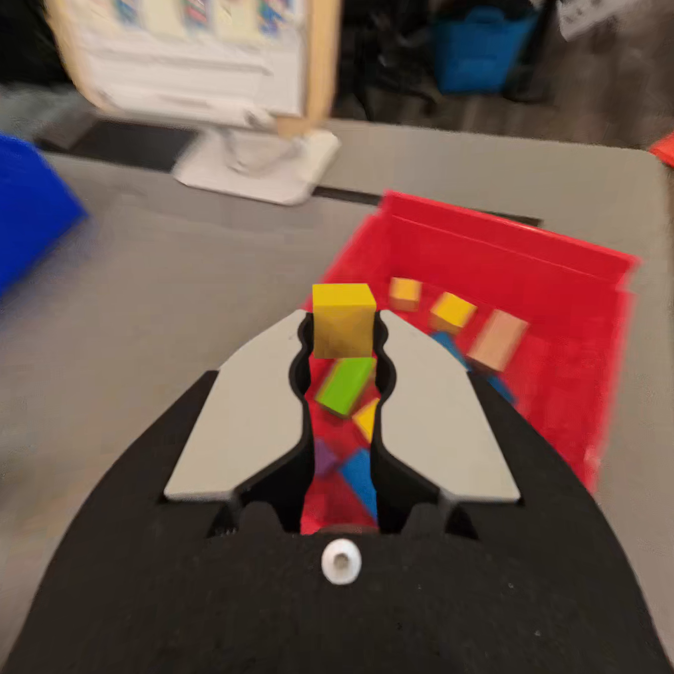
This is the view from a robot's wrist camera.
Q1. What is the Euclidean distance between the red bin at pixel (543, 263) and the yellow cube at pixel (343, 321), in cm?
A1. Around 23.9cm, point to point.

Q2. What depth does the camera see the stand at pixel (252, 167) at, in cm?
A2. 49.6cm or so.

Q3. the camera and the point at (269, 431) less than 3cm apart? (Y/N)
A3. N

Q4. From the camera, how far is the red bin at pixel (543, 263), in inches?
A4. Its depth is about 10.9in.

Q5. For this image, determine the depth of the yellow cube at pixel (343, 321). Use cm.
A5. Close to 13.0cm.

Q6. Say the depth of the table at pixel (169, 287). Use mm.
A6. Maybe 418mm.

